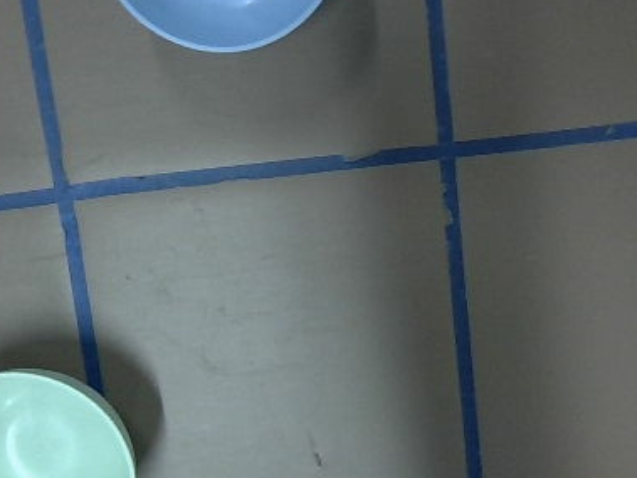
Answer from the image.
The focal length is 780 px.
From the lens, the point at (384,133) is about 48.7 centimetres away.
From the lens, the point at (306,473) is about 51.9 centimetres away.
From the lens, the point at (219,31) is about 44.3 centimetres away.
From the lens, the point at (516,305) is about 50.5 centimetres away.
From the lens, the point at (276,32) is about 42.7 centimetres away.
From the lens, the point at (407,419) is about 51.5 centimetres away.
